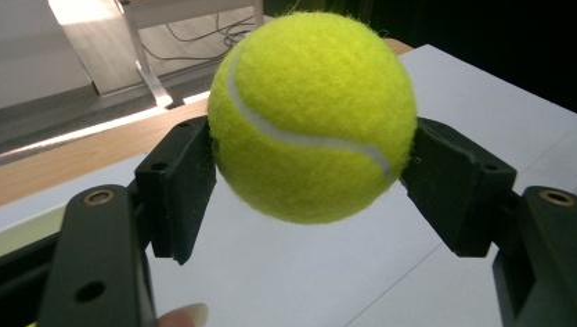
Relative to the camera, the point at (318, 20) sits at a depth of 7 centimetres.
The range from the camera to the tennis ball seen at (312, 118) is 7 centimetres.
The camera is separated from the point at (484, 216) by 8 centimetres.
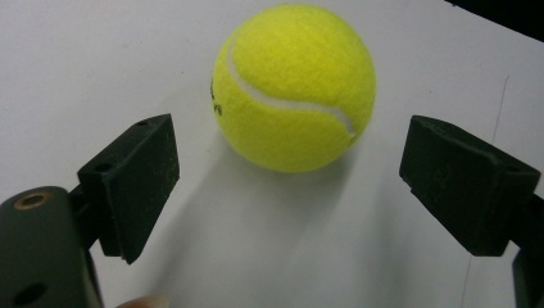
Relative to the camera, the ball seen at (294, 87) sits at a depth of 9 centimetres.
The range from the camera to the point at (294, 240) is 12 centimetres.
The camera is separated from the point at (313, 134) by 9 centimetres.
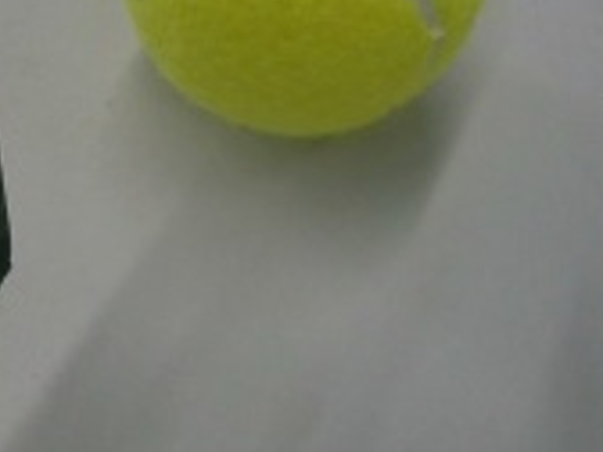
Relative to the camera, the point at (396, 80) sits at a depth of 13 centimetres.
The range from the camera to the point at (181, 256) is 14 centimetres.
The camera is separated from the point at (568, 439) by 14 centimetres.
